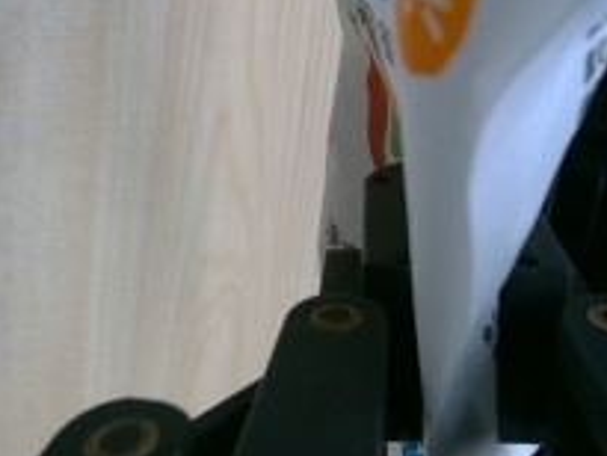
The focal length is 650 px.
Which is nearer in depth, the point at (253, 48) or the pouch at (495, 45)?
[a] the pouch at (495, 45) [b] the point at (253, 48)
[a]
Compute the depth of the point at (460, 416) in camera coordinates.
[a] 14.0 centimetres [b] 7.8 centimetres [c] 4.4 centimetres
[b]
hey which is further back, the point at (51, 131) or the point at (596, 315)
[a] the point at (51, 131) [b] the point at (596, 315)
[a]
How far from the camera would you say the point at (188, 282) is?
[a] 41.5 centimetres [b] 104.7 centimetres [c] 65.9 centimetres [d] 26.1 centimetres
[d]
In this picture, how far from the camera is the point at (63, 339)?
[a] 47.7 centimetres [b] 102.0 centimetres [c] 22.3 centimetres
[c]
